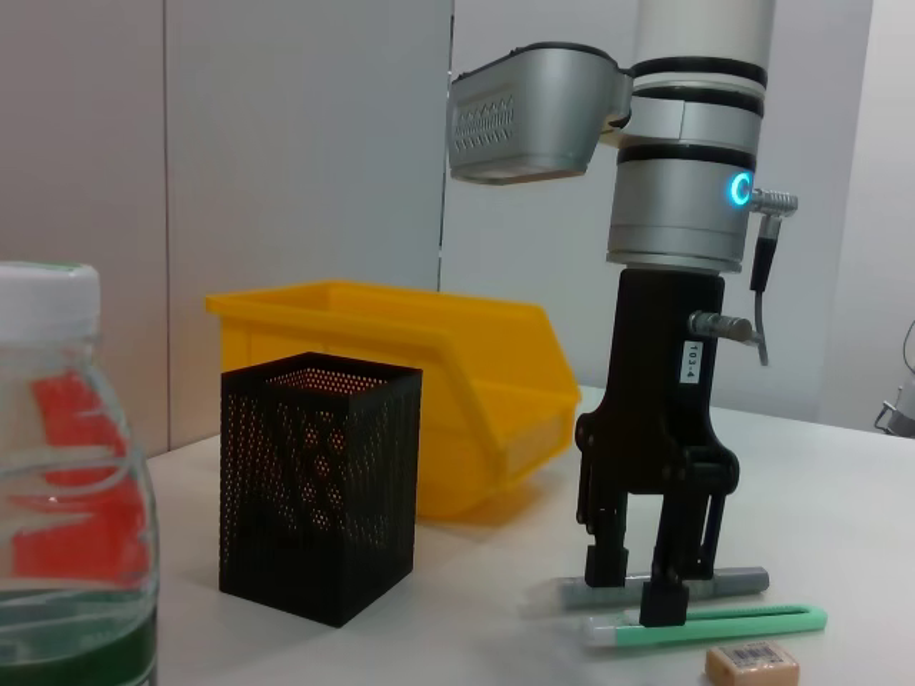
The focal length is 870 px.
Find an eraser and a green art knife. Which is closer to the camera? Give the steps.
Eraser: at (751, 660), depth: about 36.7 cm
Green art knife: at (729, 625), depth: about 40.5 cm
Compare the depths: 36.7 < 40.5
Answer: eraser
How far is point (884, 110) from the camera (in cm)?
183.0
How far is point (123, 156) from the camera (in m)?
0.56
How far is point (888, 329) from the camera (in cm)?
190.6
